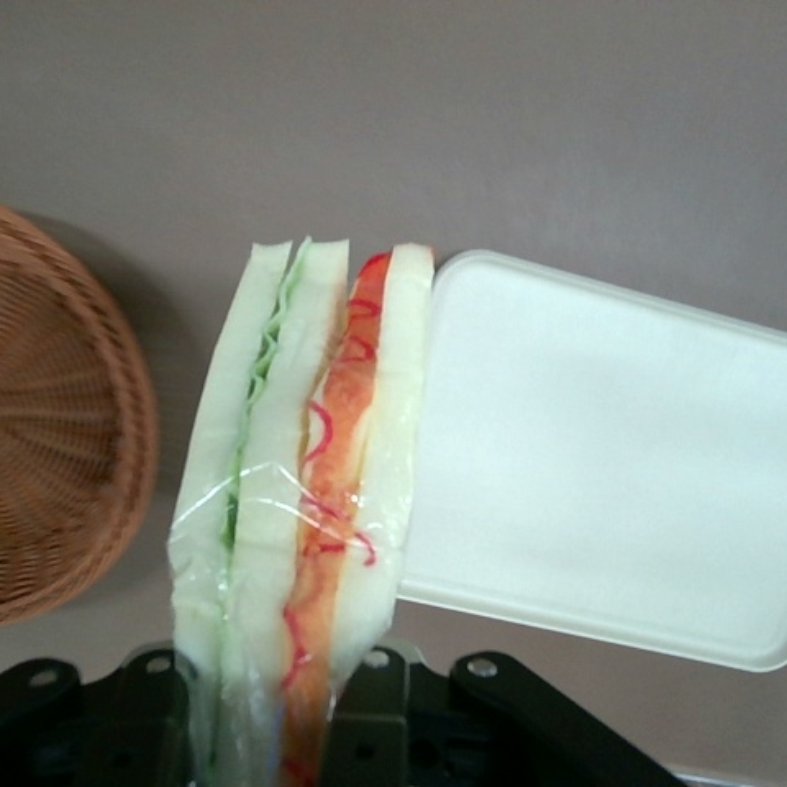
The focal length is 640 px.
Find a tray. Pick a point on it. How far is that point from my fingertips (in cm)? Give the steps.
Where the fingertips would meet: at (316, 605), depth ≈ 16.3 cm
Tray: at (623, 458), depth ≈ 47.7 cm
Forward = object depth - fingertip depth = 47.7 - 16.3 = 31.4 cm
Right of the fingertips ≈ 20.8 cm
Down from the fingertips ≈ -1.0 cm
Distance = √(forward² + right² + down²) = √(31.4² + 20.8² + (-1.0)²) = 37.7 cm
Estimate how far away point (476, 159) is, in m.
0.426
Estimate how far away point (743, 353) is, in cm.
46.2
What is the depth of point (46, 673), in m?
0.107
